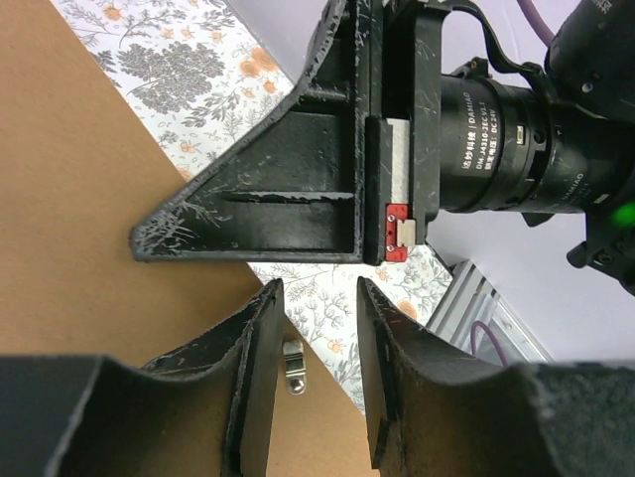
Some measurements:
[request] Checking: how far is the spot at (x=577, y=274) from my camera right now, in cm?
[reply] Looks like 59.1cm.
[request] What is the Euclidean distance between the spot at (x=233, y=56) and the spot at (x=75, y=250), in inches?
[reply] ~20.9in
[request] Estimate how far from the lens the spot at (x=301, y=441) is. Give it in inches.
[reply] Maybe 6.1in.
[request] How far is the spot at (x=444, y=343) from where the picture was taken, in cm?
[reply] About 8.7cm.
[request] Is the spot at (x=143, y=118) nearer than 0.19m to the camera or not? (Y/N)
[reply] N
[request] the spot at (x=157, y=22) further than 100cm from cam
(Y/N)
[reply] N
